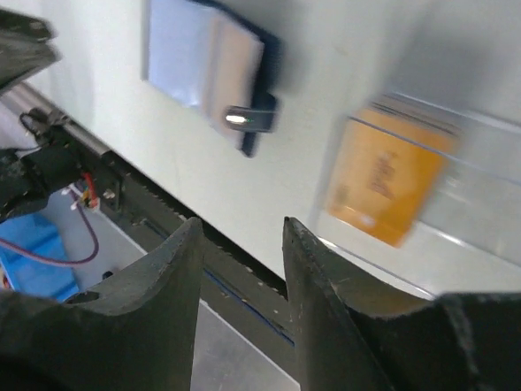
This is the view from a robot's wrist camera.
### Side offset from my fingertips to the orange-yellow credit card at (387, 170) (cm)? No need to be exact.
9 centimetres to the right

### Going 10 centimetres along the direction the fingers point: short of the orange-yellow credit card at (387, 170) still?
no

